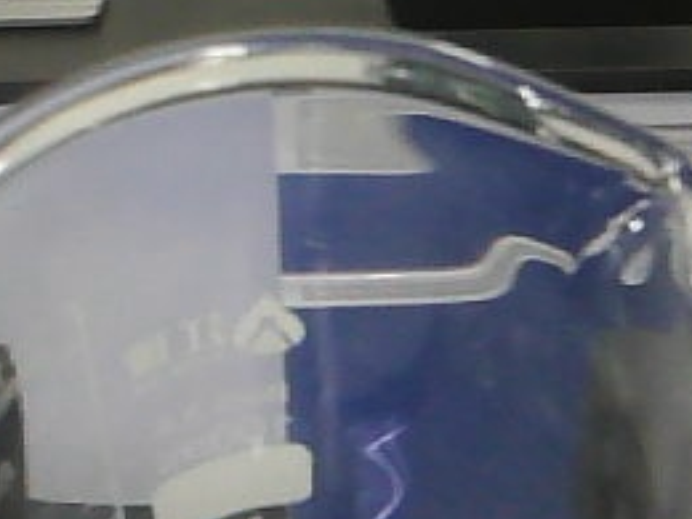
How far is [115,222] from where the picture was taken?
0.118 meters

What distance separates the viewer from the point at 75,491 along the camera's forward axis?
115mm

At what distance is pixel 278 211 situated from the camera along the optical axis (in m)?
0.119

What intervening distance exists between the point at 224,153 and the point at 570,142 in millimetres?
30

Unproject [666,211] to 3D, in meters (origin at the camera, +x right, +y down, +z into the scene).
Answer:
(0.026, -0.004, 0.110)

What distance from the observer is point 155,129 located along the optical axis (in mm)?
111

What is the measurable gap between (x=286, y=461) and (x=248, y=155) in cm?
2.7

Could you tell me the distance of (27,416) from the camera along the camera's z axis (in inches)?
4.38

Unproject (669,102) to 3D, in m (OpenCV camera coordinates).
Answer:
(0.311, -0.151, 1.267)

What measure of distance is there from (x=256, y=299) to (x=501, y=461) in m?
0.026

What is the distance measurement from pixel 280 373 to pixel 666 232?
0.117 feet

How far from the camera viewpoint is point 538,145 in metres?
0.114

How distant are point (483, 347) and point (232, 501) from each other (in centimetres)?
2.6

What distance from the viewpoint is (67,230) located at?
11.4 centimetres

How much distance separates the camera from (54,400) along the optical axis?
0.370 feet

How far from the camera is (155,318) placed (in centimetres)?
11.9

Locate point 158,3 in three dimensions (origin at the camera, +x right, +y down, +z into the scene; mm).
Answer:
(-213, -289, 1466)

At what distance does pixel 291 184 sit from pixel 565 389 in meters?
0.029
